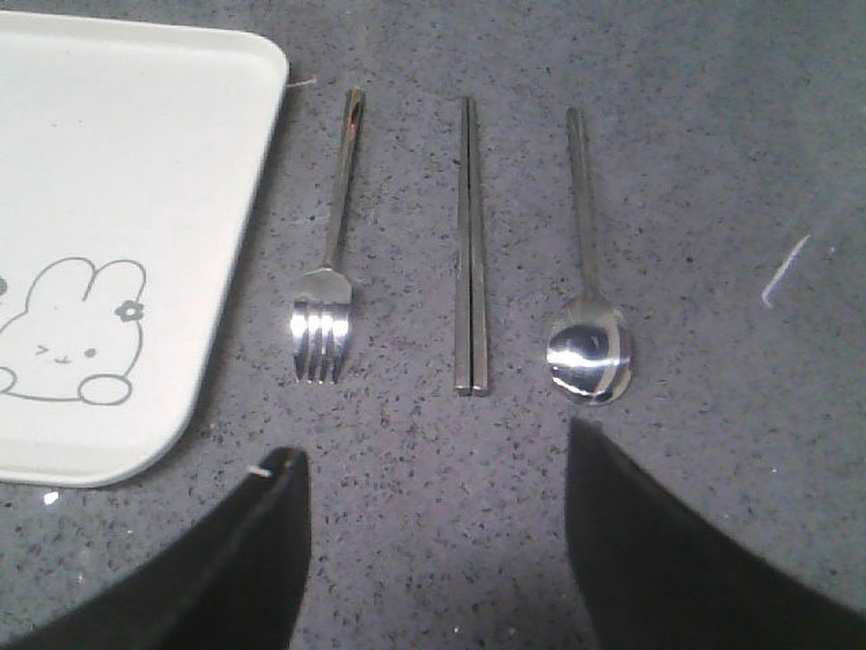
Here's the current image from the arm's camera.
A vertical line sweeps across the photo from left to right. Which does it reach last, the grey rabbit drawing or the shiny metal handle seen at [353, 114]? Format: JSON
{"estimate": "the shiny metal handle"}
Suppose the shiny metal handle and the grey rabbit drawing trade spots. Would the shiny metal handle then be the one farther left in the image? Format: JSON
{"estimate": "yes"}
